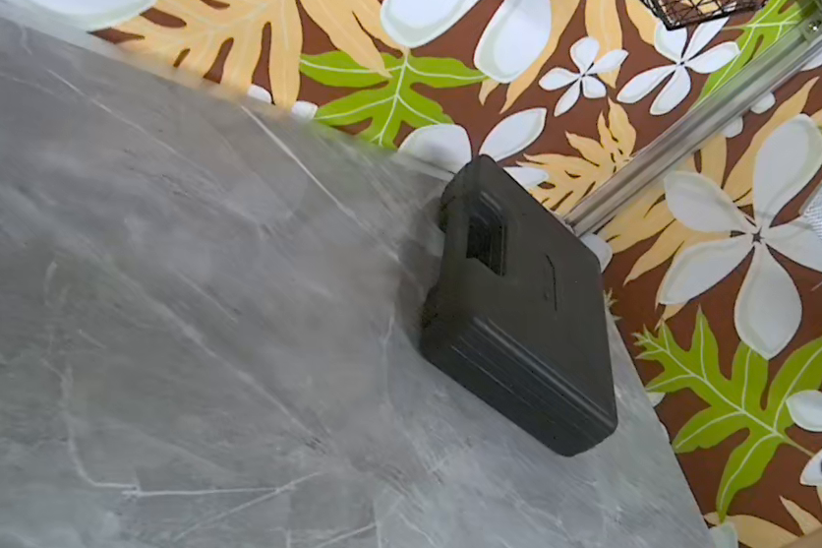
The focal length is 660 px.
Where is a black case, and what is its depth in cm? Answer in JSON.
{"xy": [511, 307], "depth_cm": 54.6}
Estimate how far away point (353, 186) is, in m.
0.592
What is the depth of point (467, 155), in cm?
76.4
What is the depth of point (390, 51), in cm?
59.9
